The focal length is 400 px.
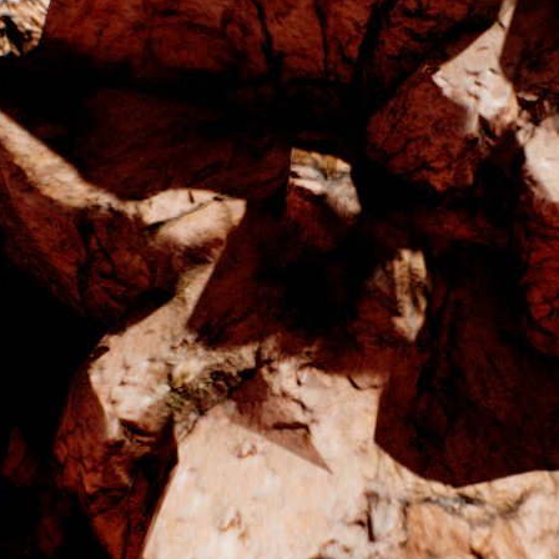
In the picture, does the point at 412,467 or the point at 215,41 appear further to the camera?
the point at 215,41

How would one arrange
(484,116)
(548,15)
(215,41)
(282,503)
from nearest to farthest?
(282,503)
(484,116)
(548,15)
(215,41)

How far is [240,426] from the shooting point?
1412 centimetres

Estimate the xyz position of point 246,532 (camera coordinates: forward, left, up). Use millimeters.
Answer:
(11510, 843, -6993)

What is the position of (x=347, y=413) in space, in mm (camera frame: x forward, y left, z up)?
(13124, -2297, -4402)

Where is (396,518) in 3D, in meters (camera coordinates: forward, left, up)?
(11.27, -3.37, -6.79)

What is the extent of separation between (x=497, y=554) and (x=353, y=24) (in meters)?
19.2

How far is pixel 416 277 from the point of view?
45.1 ft

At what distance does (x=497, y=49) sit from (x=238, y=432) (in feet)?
54.5

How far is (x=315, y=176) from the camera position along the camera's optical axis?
46.8ft

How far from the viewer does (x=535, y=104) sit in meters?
13.4

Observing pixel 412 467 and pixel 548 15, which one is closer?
pixel 412 467

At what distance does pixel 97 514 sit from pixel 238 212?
40.3 feet

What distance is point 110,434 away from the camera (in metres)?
13.9

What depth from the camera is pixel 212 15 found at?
18401 millimetres

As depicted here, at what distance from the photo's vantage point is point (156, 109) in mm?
17937

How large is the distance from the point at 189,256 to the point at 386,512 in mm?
10442

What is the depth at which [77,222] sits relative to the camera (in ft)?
52.8

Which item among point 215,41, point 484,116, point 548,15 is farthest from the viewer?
point 215,41

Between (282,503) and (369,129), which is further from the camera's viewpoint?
(369,129)

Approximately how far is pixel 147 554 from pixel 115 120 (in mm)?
15784

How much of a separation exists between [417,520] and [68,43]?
23846 mm

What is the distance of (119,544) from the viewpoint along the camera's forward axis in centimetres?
1516
